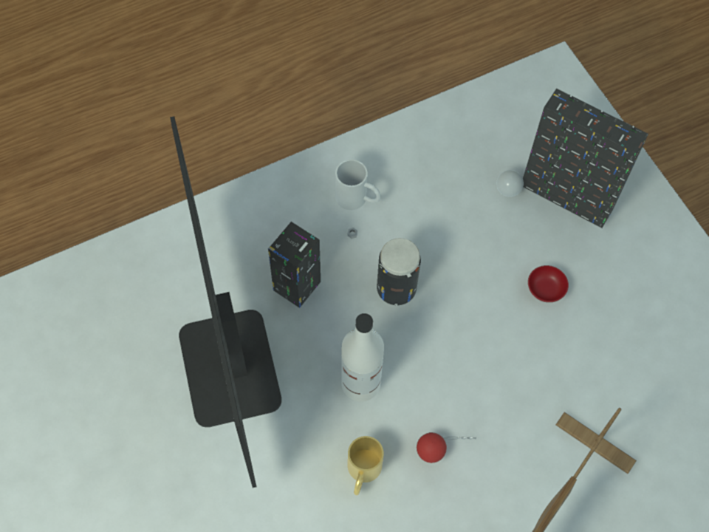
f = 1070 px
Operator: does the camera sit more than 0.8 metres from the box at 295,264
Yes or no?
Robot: Yes.
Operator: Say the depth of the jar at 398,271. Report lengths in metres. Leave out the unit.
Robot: 2.02
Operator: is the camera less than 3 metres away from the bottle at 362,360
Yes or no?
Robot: Yes.
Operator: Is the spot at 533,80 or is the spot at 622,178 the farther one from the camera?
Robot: spot at 533,80
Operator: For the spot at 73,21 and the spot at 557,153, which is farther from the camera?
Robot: spot at 73,21
